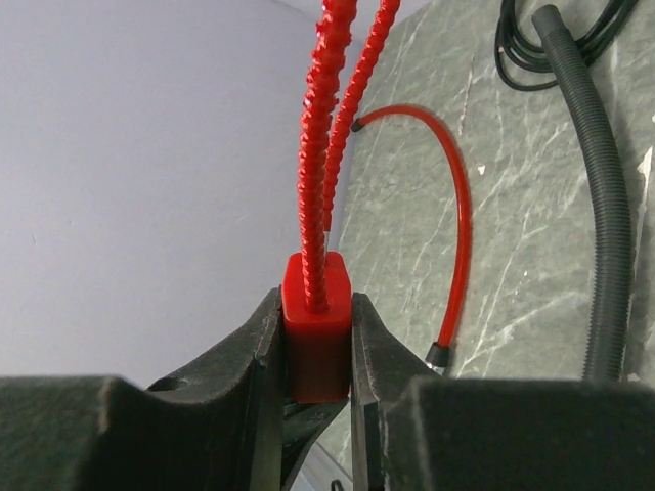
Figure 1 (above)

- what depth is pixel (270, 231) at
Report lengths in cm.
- That's 76.0 cm.
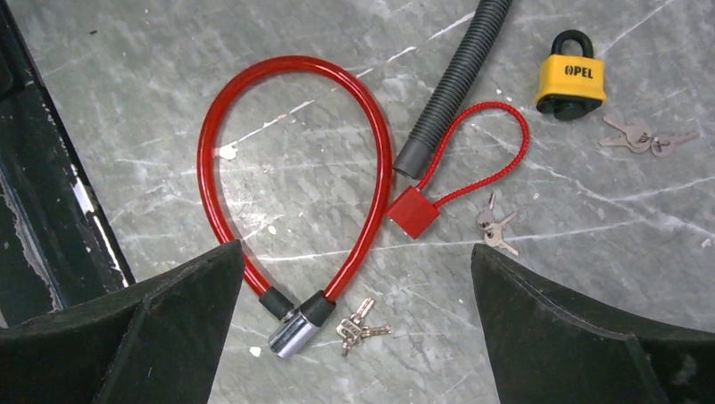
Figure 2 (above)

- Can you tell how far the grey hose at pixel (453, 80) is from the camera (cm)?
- Around 30.8 cm.
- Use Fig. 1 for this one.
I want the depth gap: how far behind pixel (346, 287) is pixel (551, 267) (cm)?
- 27.5 cm, approximately.
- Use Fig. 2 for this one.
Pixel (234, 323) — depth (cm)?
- That's 34.3 cm.
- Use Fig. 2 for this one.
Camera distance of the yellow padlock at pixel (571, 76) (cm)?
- Looks like 29.1 cm.
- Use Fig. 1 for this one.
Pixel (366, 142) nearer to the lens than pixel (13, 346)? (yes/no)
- No.
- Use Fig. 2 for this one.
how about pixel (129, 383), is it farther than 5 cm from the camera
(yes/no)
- Yes.
